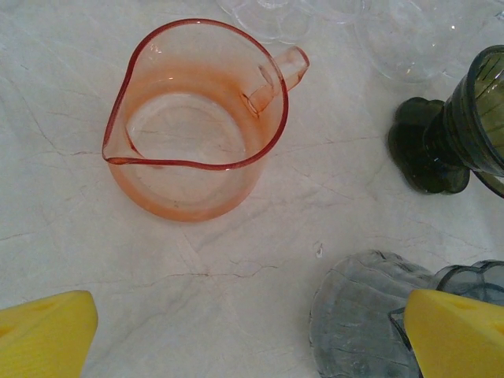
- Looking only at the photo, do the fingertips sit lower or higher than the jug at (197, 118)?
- lower
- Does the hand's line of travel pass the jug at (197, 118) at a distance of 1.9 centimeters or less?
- no
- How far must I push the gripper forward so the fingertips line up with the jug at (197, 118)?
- approx. 158 millimeters
